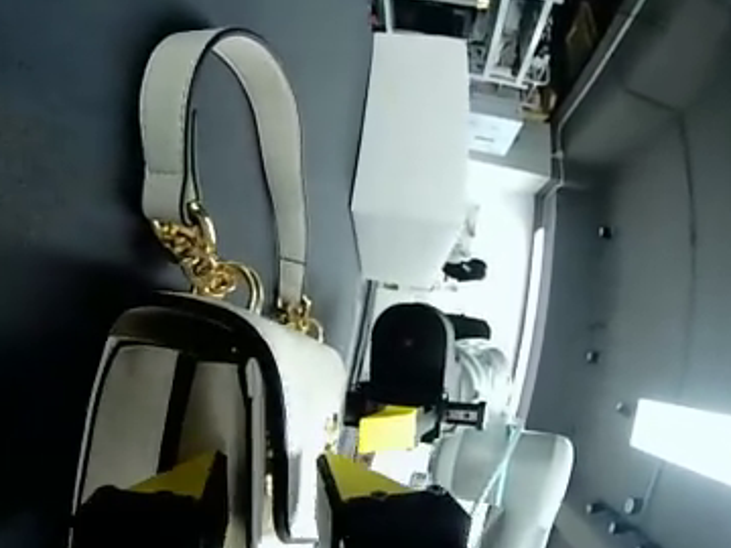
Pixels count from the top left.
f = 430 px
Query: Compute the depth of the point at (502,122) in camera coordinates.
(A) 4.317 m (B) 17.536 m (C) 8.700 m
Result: A
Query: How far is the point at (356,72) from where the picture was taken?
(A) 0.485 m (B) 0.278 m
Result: A
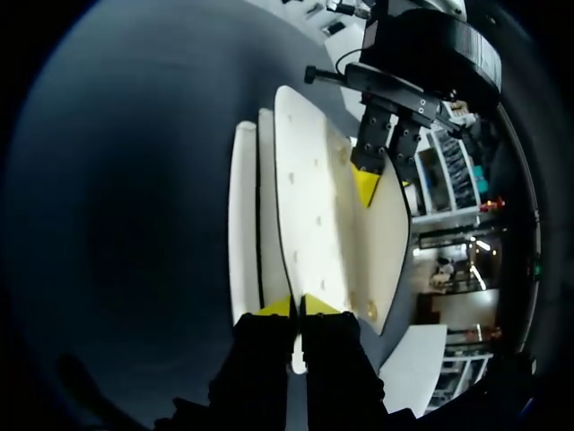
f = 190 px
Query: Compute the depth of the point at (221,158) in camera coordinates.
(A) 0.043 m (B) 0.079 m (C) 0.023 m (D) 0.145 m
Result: D
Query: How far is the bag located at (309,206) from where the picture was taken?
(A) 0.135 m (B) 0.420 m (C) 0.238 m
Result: A
